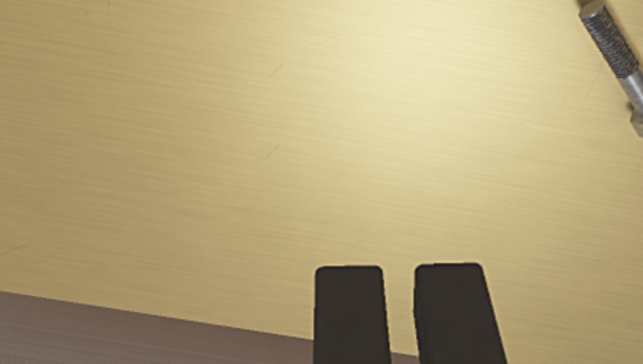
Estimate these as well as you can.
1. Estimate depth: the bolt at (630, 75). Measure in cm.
33.3 cm
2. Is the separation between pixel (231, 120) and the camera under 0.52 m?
yes
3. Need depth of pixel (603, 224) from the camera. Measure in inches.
15.7 in
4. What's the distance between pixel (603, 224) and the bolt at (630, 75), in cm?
9.5 cm
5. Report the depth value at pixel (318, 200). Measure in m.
0.398 m
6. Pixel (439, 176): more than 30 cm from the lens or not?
yes
